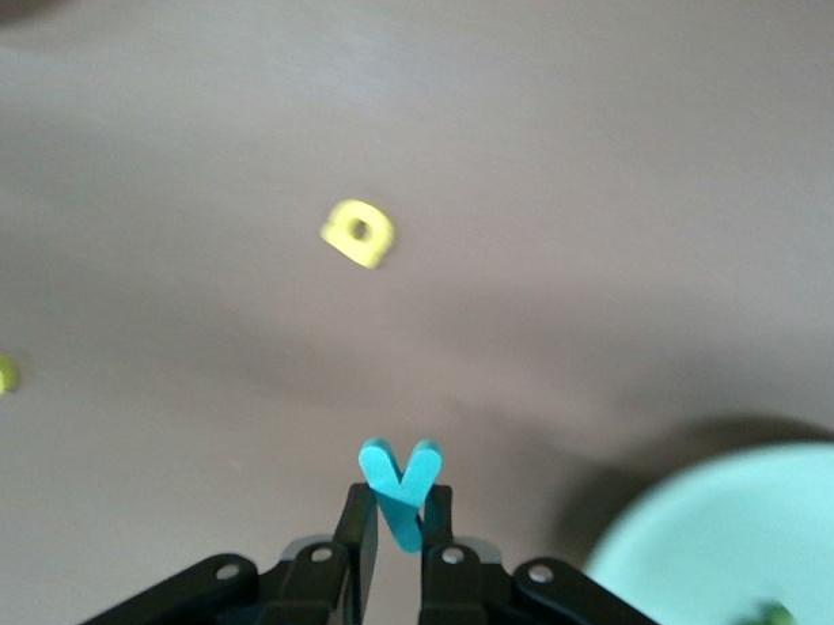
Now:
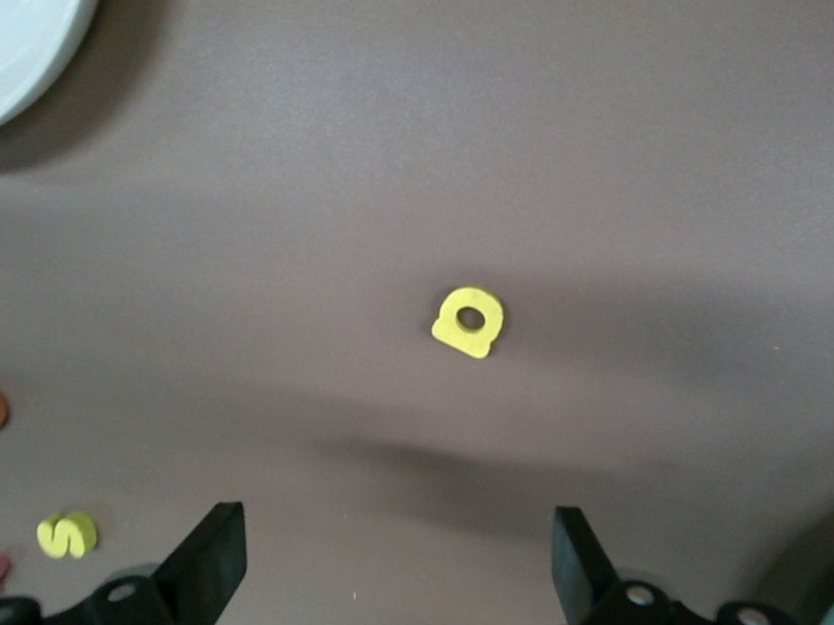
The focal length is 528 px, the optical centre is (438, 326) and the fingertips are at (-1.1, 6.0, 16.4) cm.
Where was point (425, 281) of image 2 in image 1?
[328, 191]
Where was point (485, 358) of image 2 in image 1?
[367, 266]
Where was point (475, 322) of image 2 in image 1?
[363, 234]
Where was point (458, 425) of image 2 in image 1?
[337, 323]
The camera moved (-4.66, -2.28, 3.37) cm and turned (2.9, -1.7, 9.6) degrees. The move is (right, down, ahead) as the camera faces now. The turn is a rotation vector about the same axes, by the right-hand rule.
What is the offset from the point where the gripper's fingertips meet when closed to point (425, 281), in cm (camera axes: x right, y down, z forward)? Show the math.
Match in image 1: (328, 191)
Lens distortion: small
With the camera's turn undone = (328, 191) rotated by (-2.9, 1.7, -9.6) degrees = (327, 238)
Disparity in x = 327 − 425 = -98 px
Pixels from centre = 327 − 438 = -111 px
Depth = (focal length × move right − pixels from centre × move ahead) ÷ disparity = (528 × (-4.66) − (-111) × 3.37) ÷ (-98) = (-2460.48 − (-374.07)) ÷ (-98) = -2086.41 ÷ (-98) = 21.3 cm
Right of the camera = (x − centre x) × depth ÷ focal length = (425 − 438) × 21.3 ÷ 528 = -0.5 cm
Down from the camera = (y − centre y) × depth ÷ focal length = (281 − 326) × 21.3 ÷ 528 = -1.8 cm
Offset = (right, down, depth) − fingertips = (-0.5, -1.8, 21.3) − (-1.1, 6.0, 16.4) = (0.6, -7.8, 4.9) cm
Would the fingertips close on that exact spot? no
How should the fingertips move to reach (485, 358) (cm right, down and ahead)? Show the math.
Match in image 1: (367, 266)
Lens distortion: small
With the camera's turn undone = (367, 266) rotated by (-2.9, 1.7, -9.6) degrees = (376, 304)
Disparity in x = 376 − 485 = -109 px
Pixels from centre = 376 − 438 = -62 px
Depth = (focal length × move right − pixels from centre × move ahead) ÷ disparity = (528 × (-4.66) − (-62) × 3.37) ÷ (-109) = (-2460.48 − (-208.94)) ÷ (-109) = -2251.54 ÷ (-109) = 20.7 cm
Right of the camera = (x − centre x) × depth ÷ focal length = (485 − 438) × 20.7 ÷ 528 = 1.8 cm
Down from the camera = (y − centre y) × depth ÷ focal length = (358 − 326) × 20.7 ÷ 528 = 1.3 cm
Offset = (right, down, depth) − fingertips = (1.8, 1.3, 20.7) − (-1.1, 6.0, 16.4) = (2.9, -4.7, 4.3) cm
Would the fingertips close on that exact spot? no
